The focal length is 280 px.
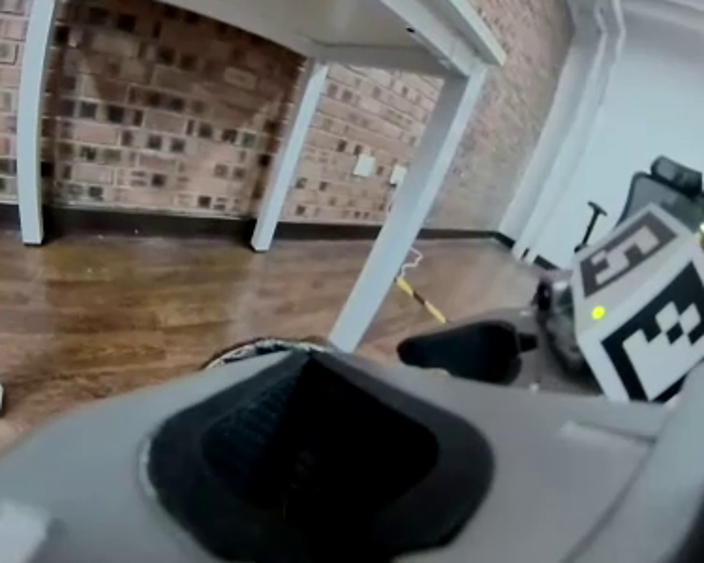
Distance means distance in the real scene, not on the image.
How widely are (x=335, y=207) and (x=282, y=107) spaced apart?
19.03 inches

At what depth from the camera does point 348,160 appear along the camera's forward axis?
3.337 ft

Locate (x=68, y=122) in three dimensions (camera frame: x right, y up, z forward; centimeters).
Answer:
(-65.6, 33.9, 38.2)

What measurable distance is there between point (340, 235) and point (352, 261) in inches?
6.60

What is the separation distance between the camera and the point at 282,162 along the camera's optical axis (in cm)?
75.8

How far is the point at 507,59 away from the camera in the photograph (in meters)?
1.293

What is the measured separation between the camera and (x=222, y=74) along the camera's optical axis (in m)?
0.549

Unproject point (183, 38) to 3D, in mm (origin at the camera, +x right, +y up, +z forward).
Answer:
(-389, 569, 431)

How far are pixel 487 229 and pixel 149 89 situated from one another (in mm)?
2694

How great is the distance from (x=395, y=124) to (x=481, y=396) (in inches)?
46.95

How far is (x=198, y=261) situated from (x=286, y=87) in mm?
584

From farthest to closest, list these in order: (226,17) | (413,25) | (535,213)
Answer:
(535,213) → (226,17) → (413,25)

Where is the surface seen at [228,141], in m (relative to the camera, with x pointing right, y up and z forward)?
(-0.347, 0.392, 0.681)

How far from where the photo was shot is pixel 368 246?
1.341 m

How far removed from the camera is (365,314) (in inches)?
24.90

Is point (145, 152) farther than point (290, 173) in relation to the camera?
No

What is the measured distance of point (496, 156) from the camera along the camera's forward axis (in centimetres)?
184.6

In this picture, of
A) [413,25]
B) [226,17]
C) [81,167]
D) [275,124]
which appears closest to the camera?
[413,25]

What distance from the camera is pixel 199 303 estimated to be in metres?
0.625

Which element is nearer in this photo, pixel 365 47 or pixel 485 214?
pixel 365 47

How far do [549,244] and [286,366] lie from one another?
2.841m

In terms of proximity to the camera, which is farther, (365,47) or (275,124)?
(275,124)

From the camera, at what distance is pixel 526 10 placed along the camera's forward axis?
114.7 cm
